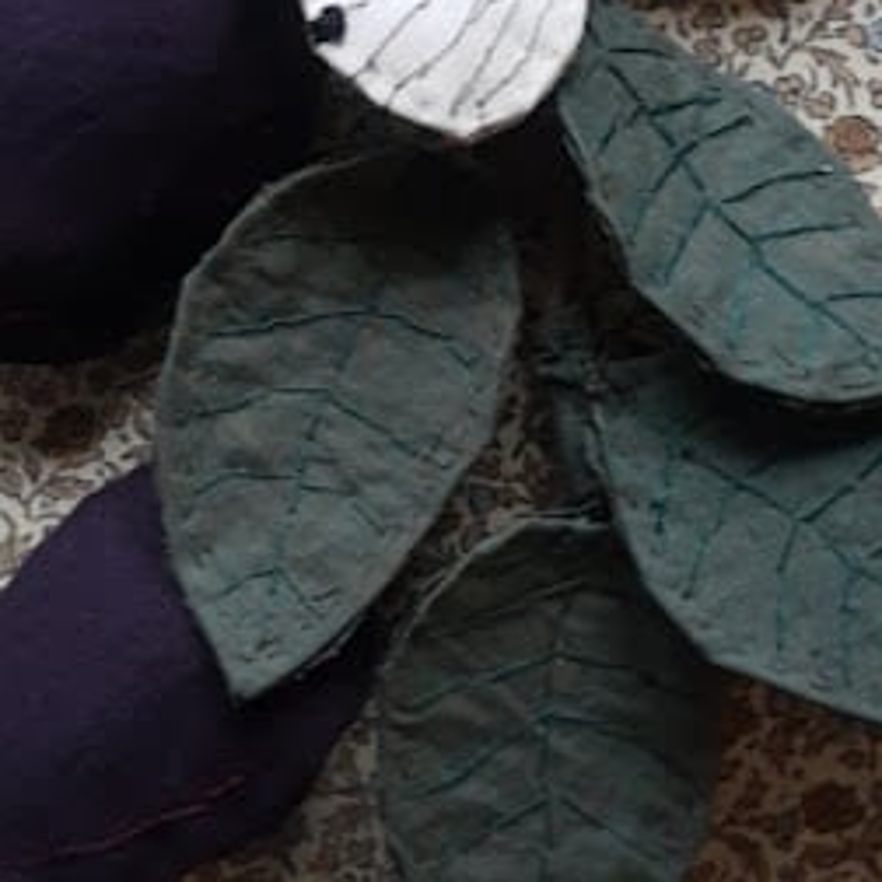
0.7 inches of clearance, enough for the green felt leaf seen at (327,397)?
Answer:
nope
